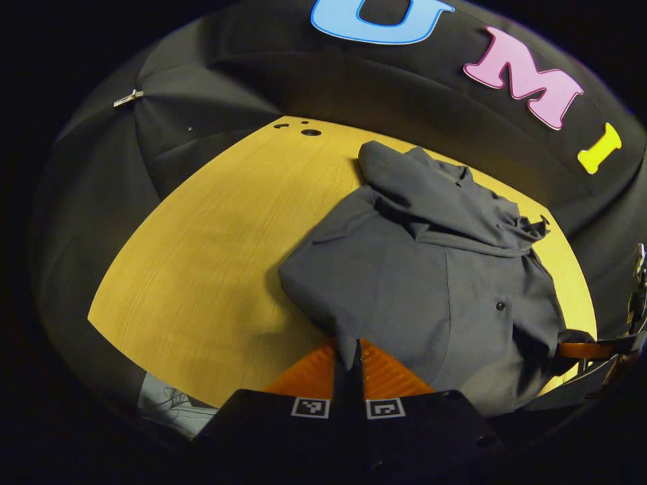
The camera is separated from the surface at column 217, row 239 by 26.0 centimeters.
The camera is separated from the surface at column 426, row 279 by 24.8 centimeters.
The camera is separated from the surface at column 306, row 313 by 20.3 centimeters.
